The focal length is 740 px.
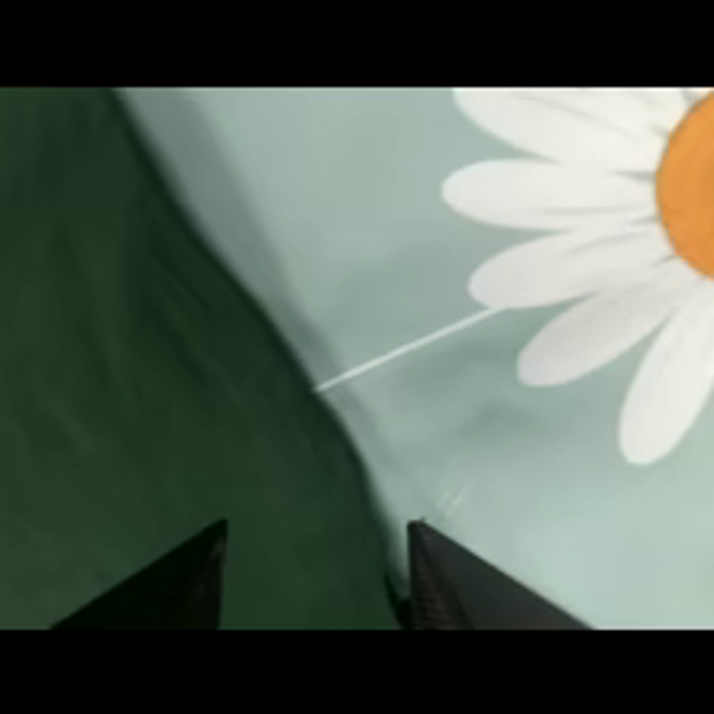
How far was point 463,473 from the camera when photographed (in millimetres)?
197

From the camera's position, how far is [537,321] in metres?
0.17

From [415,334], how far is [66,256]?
0.406 feet

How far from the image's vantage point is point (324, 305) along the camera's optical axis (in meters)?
0.20

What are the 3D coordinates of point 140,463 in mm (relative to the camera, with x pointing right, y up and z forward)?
(-78, -38, 261)

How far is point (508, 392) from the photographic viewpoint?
183 millimetres

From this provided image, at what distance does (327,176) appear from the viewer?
0.18 m

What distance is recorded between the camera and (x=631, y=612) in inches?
7.45

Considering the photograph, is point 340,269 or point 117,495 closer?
point 340,269

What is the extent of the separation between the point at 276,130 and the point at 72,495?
0.561ft

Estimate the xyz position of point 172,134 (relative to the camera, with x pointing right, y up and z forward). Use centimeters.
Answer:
(-5.0, 6.0, 20.1)

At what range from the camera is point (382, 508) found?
21.6 centimetres

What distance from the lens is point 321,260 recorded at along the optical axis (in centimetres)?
19.4

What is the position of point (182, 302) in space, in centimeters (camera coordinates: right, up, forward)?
(-5.3, 1.7, 22.2)

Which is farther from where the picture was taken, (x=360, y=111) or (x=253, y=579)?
(x=253, y=579)

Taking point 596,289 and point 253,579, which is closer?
point 596,289

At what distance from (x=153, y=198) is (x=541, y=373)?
4.64 inches

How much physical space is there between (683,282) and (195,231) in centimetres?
12.5

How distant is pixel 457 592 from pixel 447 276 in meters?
0.07

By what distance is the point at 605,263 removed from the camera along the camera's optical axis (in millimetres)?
162

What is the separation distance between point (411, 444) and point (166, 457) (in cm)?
9.7
